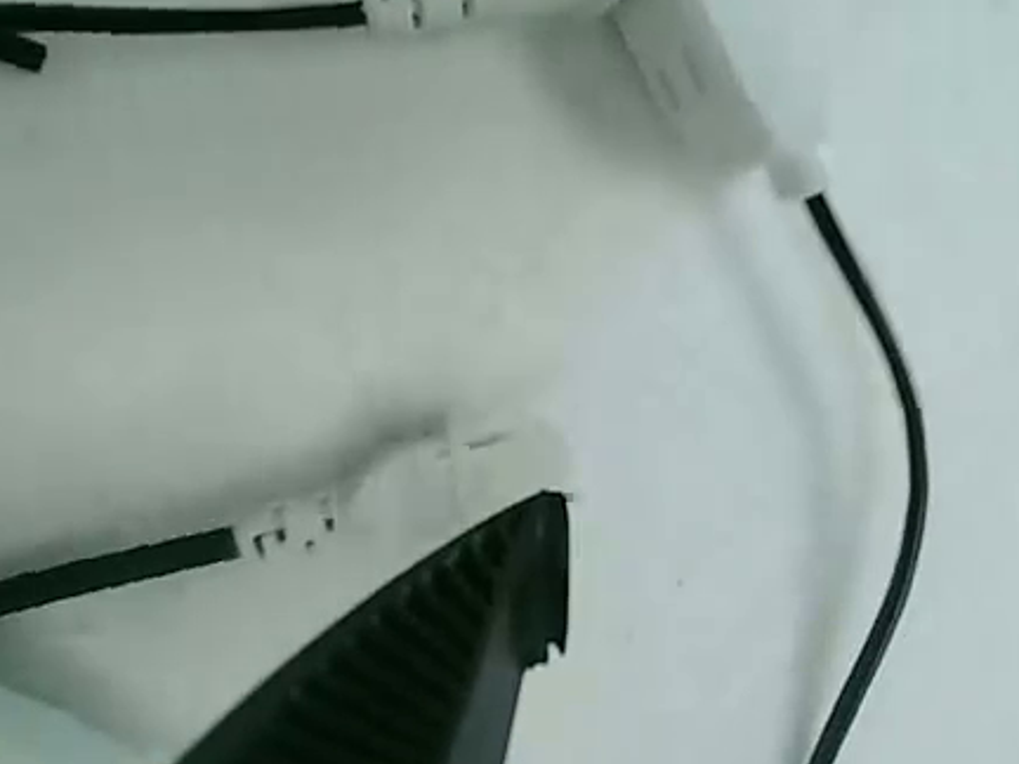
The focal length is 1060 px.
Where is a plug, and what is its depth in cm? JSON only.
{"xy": [704, 22], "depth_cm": 16.4}
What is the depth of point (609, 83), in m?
0.183
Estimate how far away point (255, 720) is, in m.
0.088
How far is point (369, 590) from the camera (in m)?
0.181
